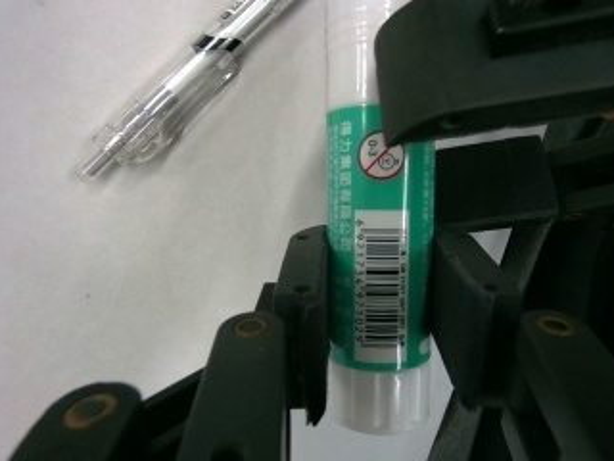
<question>So how far is the point at column 340, row 27 from the point at column 440, row 250? [centimetres] A rough figure will do.</question>
<answer>5</answer>
<question>Where in the image do you see the glue stick, and how far from the camera (in centimetres)?</question>
<answer>column 378, row 239, 8 cm</answer>
